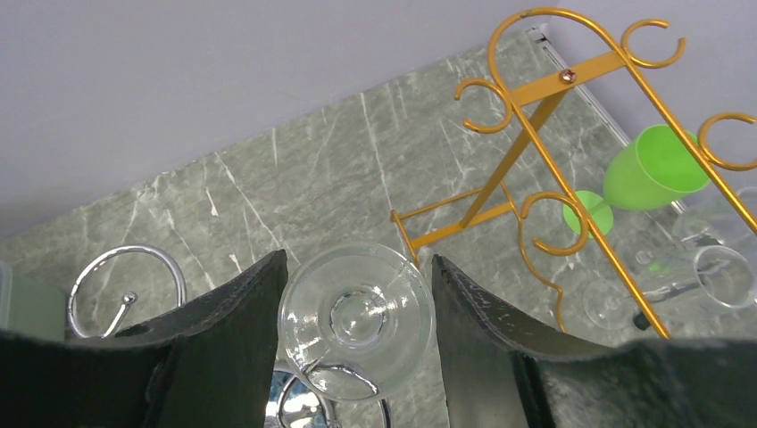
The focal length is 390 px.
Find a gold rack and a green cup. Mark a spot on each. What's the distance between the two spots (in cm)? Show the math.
Gold rack: pixel (547, 89), depth ≈ 22.2 cm
Green cup: pixel (644, 173), depth ≈ 39.7 cm
Difference in the image plane ≈ 18.2 cm
Depth difference = 39.7 - 22.2 = 17.5 cm
Distance = sqrt(difference in the image plane^2 + depth difference^2) = sqrt(18.2^2 + 17.5^2) = 25.2 cm
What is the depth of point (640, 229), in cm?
55.6
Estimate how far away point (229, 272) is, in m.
0.507
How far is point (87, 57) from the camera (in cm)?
37.4
